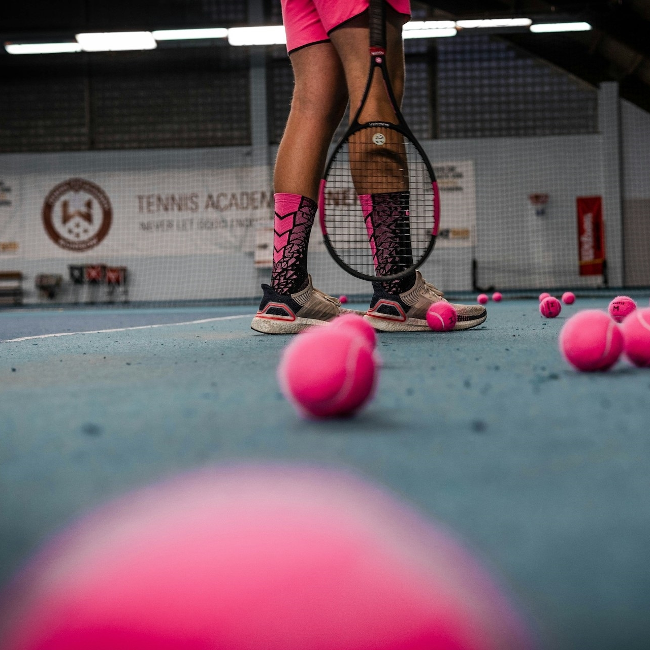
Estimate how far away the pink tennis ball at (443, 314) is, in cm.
236.3
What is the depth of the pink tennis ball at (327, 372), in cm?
88.0
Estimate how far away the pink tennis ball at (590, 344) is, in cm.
127.3
